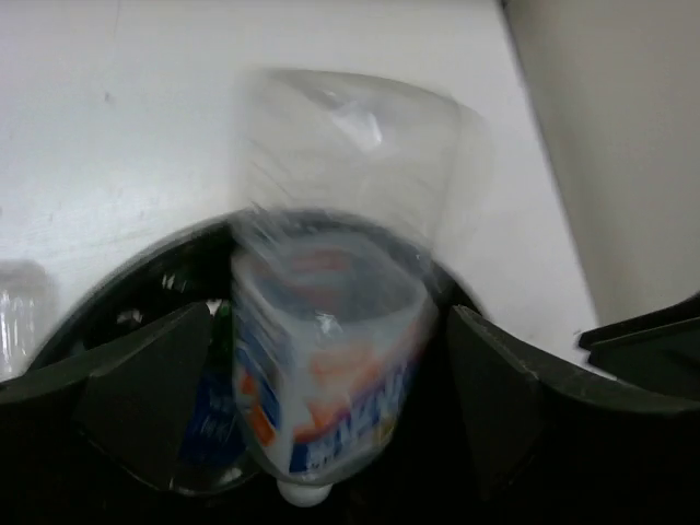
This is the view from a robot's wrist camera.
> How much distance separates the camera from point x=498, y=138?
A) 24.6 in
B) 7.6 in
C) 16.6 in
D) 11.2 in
A
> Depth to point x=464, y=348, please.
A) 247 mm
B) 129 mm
B
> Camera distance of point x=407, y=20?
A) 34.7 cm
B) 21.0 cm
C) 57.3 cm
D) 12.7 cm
C
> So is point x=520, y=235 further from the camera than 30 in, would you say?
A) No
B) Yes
A
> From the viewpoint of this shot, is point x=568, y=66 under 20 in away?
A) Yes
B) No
B
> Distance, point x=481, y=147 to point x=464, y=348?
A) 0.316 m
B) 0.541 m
B
